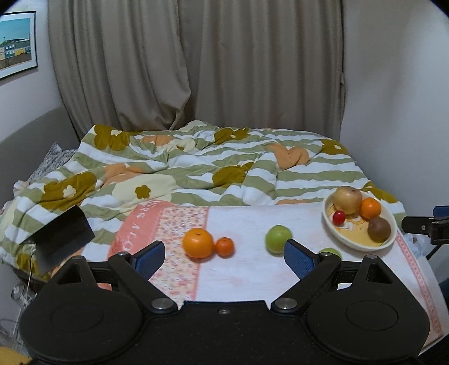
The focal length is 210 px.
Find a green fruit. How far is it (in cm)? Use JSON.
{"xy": [278, 235], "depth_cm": 36.9}
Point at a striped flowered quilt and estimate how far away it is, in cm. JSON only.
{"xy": [196, 168], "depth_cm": 96.7}
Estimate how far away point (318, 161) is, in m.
1.005
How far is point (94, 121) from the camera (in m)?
1.356
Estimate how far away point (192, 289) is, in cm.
33.1
